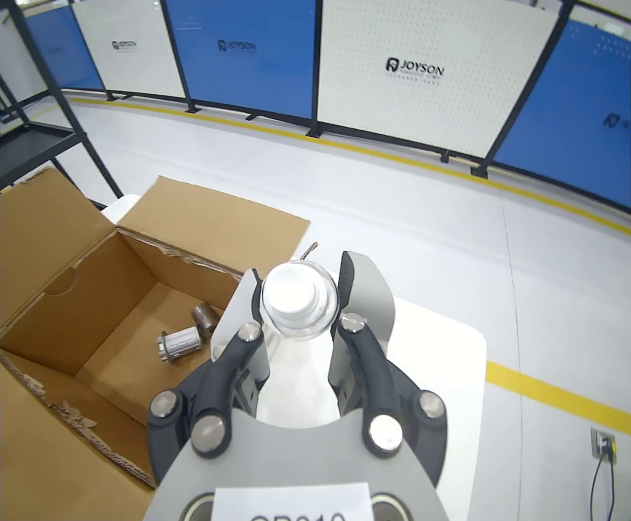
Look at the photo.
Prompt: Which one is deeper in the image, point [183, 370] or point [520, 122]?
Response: point [520, 122]

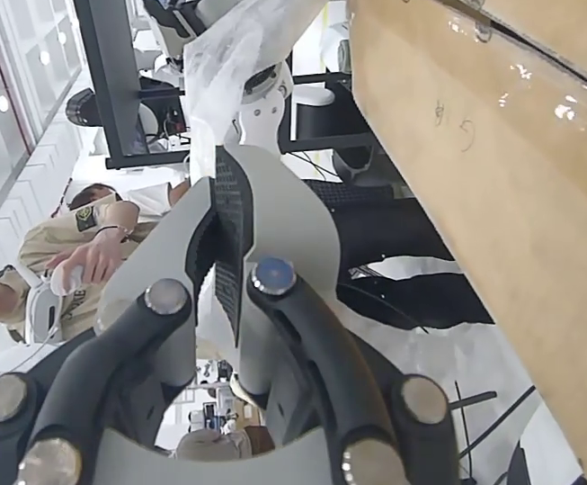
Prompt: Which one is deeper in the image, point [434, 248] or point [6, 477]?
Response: point [434, 248]

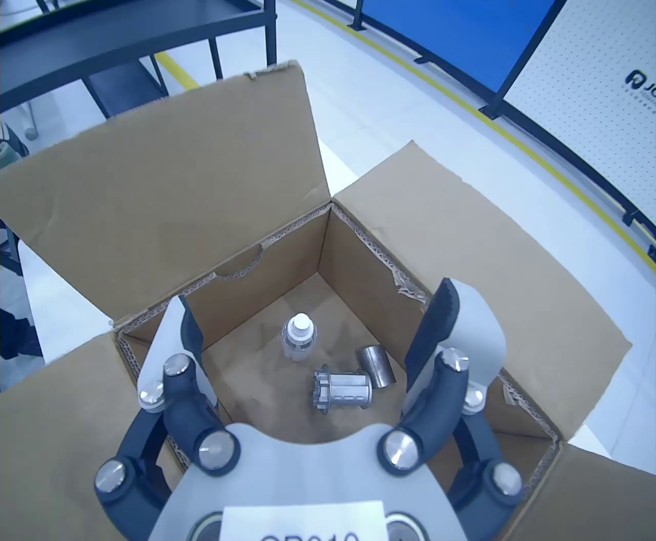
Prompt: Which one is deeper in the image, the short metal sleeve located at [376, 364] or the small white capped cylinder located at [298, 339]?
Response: the short metal sleeve

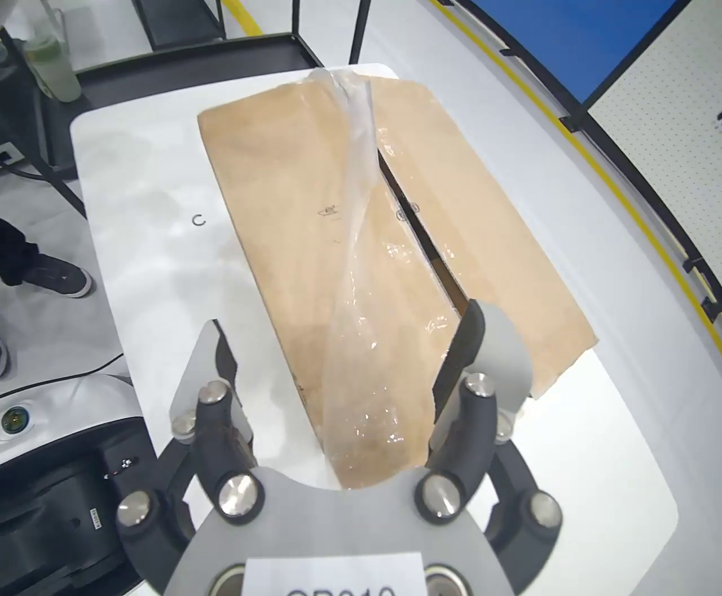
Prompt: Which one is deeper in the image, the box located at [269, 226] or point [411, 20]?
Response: point [411, 20]

